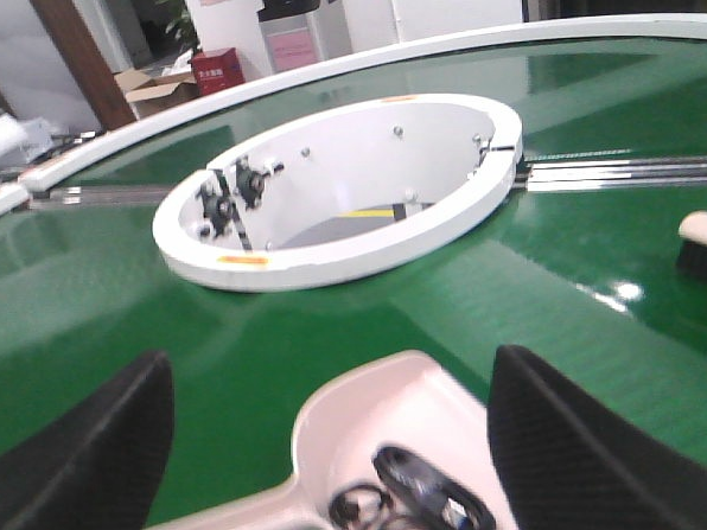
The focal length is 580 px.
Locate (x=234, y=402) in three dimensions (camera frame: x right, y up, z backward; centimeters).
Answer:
(-11.4, -13.1, -56.4)

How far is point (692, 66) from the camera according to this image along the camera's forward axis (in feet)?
3.48

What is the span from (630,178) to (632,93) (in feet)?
1.12

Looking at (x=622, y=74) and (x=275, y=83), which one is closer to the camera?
(x=622, y=74)

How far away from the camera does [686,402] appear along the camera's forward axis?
1.494 feet

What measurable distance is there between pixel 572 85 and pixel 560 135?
0.25 m

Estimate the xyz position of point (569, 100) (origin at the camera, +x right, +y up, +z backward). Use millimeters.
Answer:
(393, 301, -1072)

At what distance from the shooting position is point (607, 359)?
509mm

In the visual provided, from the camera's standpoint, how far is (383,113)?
1186 millimetres

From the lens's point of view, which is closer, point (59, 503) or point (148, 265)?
point (59, 503)

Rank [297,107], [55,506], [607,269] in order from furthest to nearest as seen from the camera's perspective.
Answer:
[297,107] > [607,269] > [55,506]

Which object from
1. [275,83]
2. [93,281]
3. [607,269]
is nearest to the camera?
[607,269]

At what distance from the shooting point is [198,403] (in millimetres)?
573

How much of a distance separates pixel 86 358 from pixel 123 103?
1.48 meters

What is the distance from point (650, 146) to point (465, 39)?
85.9 centimetres

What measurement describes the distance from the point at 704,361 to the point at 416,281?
284mm

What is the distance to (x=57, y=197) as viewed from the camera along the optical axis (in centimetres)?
126.2

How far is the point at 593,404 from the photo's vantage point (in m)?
0.10

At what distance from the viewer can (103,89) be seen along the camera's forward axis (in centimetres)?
186.5

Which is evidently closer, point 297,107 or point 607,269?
point 607,269

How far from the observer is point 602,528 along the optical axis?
87 millimetres

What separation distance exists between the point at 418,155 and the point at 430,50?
22.67 inches

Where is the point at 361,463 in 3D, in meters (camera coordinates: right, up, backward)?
(0.006, -0.154, -0.465)
